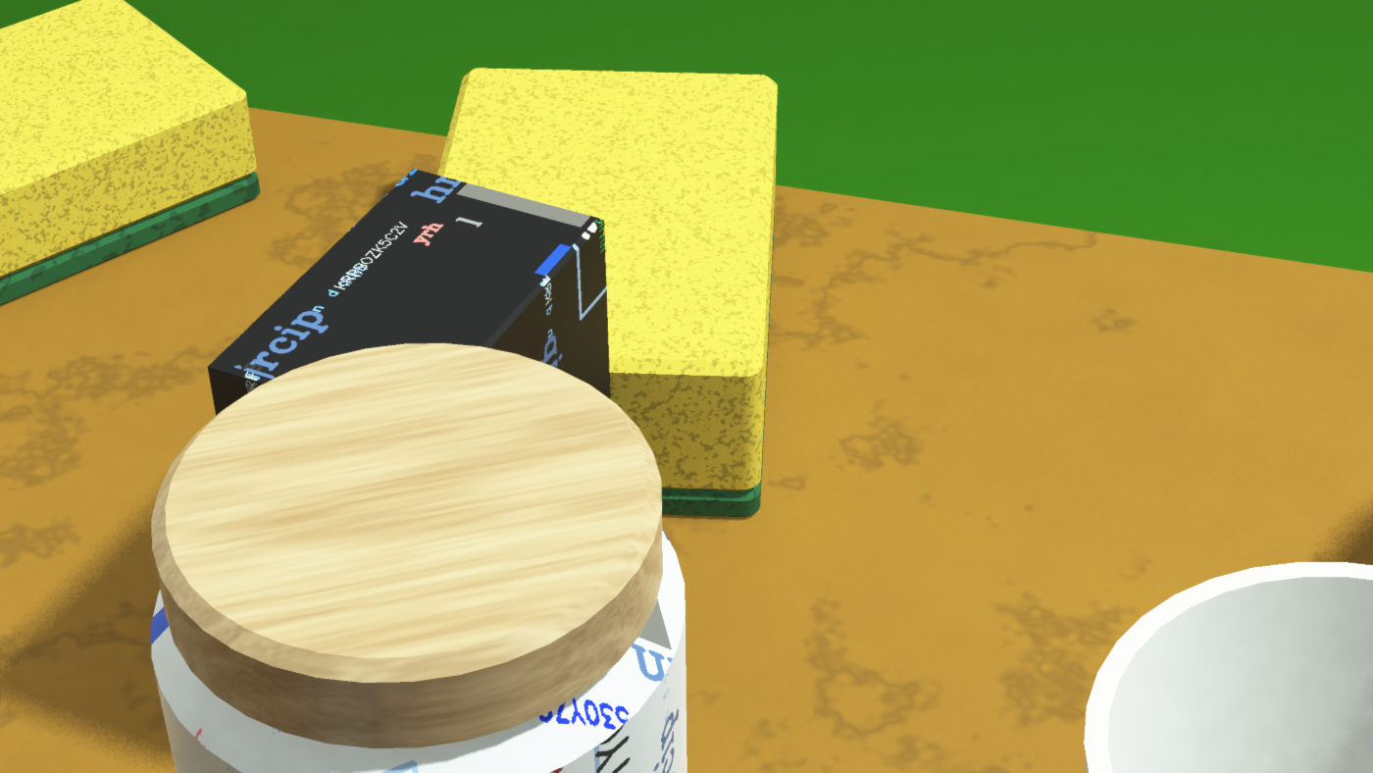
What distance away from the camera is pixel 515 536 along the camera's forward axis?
27.8cm

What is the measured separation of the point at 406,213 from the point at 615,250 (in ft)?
0.246

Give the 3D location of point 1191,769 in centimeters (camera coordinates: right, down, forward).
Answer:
(7.4, 5.6, 33.3)

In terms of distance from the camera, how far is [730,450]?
435 millimetres

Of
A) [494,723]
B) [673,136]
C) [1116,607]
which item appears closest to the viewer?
[494,723]

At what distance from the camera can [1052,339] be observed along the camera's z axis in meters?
0.491

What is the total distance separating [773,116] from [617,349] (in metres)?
0.091

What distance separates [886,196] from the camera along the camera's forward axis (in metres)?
1.940

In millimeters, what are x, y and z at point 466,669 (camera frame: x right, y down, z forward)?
(-25, 33, 263)

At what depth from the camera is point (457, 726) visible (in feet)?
0.878

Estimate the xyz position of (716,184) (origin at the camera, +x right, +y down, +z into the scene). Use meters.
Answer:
(0.006, -0.042, 0.471)

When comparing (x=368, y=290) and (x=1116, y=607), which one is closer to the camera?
(x=368, y=290)

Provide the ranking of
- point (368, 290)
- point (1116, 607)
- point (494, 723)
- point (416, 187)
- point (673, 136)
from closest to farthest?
point (494, 723)
point (368, 290)
point (416, 187)
point (1116, 607)
point (673, 136)

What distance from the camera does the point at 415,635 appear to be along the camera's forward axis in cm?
26.5

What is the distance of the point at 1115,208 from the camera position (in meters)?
1.924

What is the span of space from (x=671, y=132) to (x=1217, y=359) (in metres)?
0.126

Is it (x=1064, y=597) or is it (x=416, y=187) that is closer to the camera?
(x=416, y=187)

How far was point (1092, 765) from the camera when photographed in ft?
0.967

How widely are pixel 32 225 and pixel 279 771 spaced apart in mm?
257

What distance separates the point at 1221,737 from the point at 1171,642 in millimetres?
24

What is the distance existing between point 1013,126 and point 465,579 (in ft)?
5.911

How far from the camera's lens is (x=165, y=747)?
40.0 centimetres

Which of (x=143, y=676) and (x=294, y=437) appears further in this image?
(x=143, y=676)
